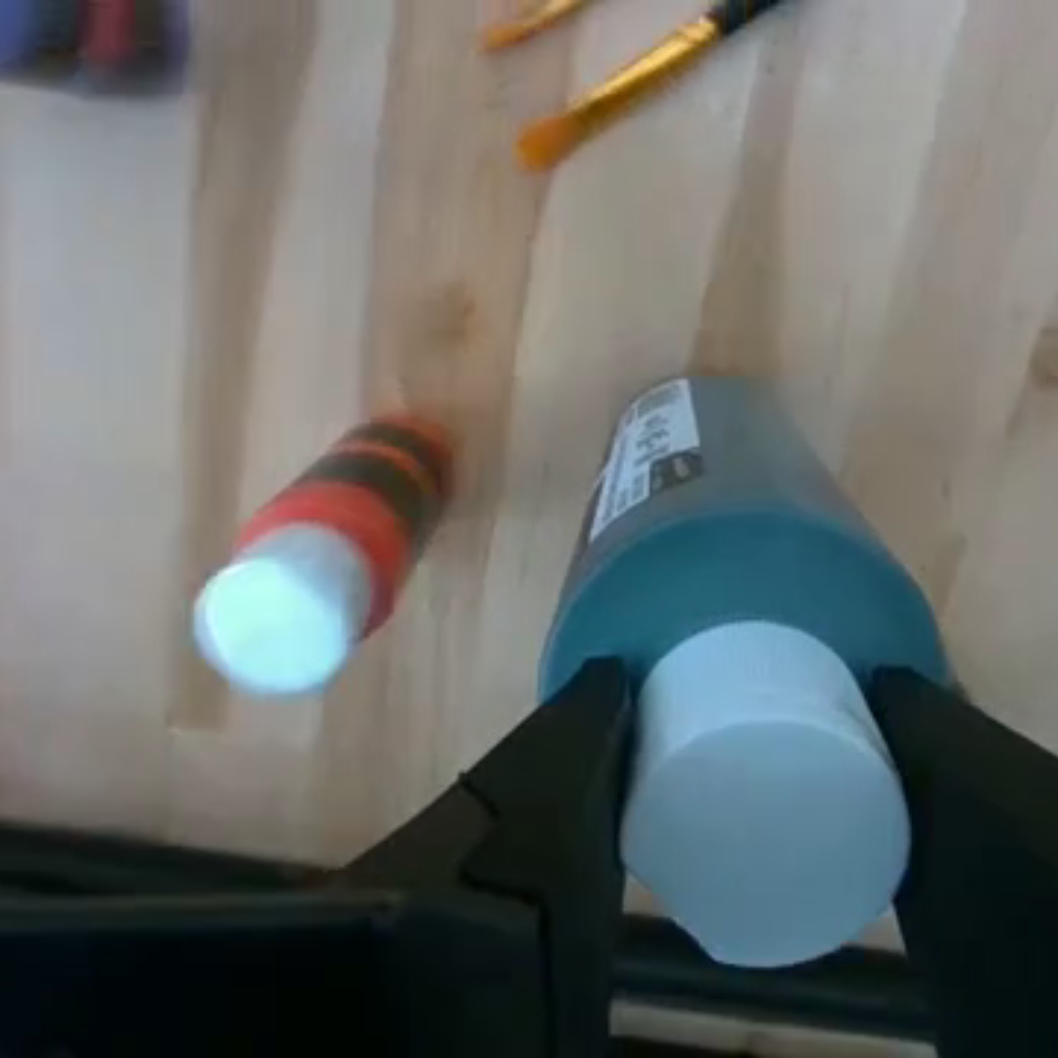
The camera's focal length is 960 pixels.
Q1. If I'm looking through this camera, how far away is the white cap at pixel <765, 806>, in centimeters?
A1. 8.4 centimeters

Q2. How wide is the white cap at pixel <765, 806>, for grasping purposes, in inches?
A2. 1.0 inches

